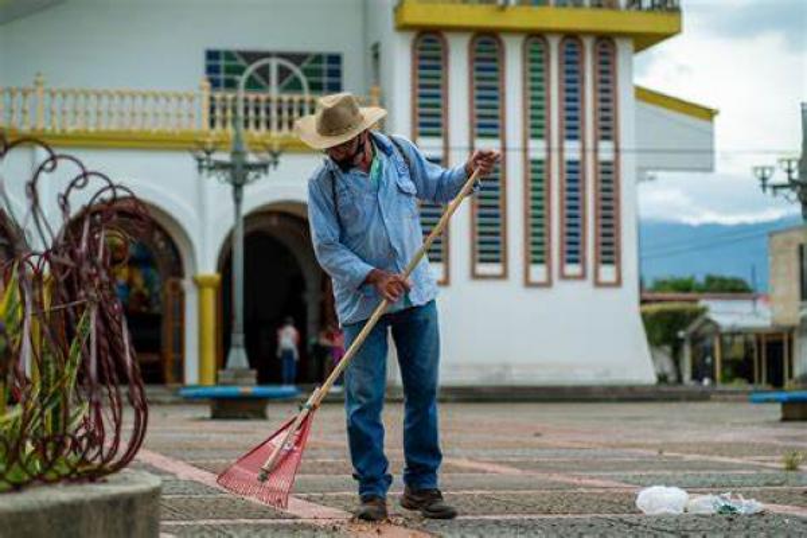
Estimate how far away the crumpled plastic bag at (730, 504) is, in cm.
670.7
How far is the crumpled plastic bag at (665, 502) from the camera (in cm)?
675.4
